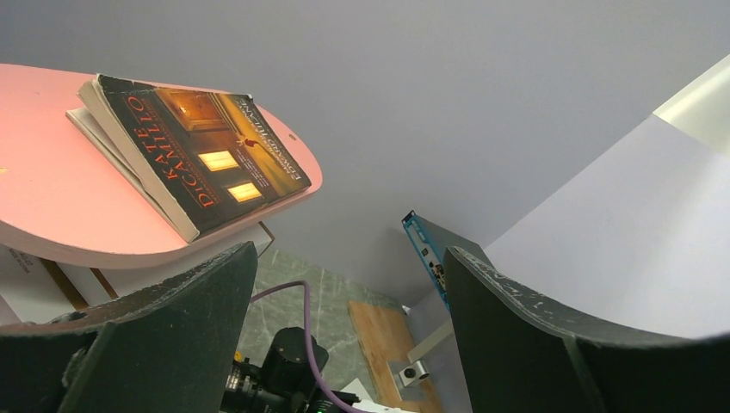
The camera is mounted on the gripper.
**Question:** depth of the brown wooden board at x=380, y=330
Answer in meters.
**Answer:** Around 1.003m.

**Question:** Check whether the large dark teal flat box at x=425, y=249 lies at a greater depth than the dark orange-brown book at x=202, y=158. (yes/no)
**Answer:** yes

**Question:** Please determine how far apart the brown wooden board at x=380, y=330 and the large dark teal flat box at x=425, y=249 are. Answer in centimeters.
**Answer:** Estimated: 30.8cm.

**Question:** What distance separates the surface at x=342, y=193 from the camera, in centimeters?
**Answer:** That's 88.5cm.

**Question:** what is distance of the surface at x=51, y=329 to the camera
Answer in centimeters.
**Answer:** Around 6.0cm.

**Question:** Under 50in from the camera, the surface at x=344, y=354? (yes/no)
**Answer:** yes

